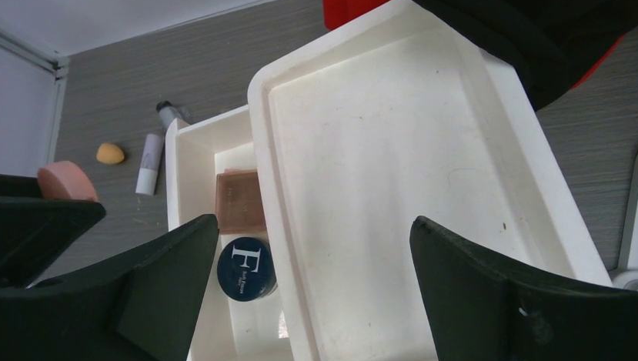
- point (18, 83) camera distance (millimeters): 750
- farther from lens, point (583, 161) or point (245, 69): point (245, 69)
- point (128, 246) distance to camera (millimeters): 604
- farther from viewpoint point (206, 21) vs point (375, 75): point (206, 21)
- depth reading for point (290, 226) (millimeters): 266
- point (128, 246) to point (375, 75) dist (millimeters): 555
